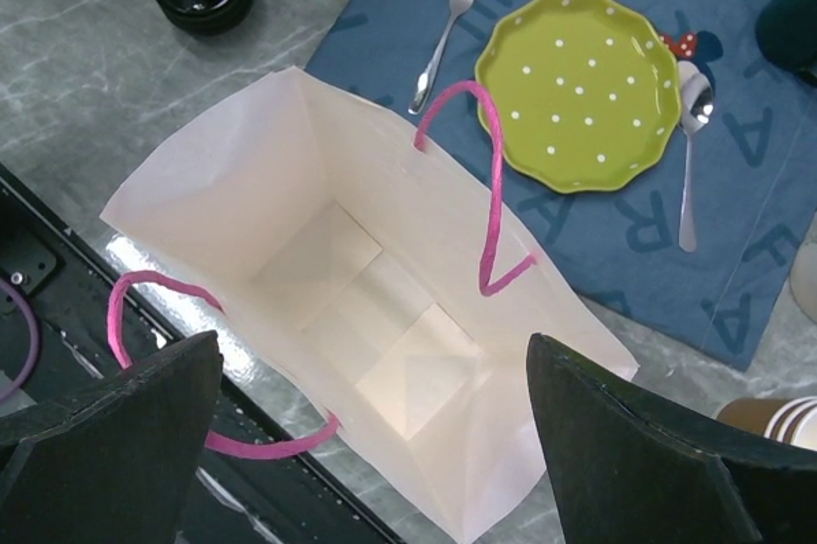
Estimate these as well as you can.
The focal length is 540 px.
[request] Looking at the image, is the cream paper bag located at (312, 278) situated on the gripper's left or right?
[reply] Going by the photo, left.
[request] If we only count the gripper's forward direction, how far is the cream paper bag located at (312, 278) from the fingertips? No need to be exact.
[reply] Around 24 centimeters to go.
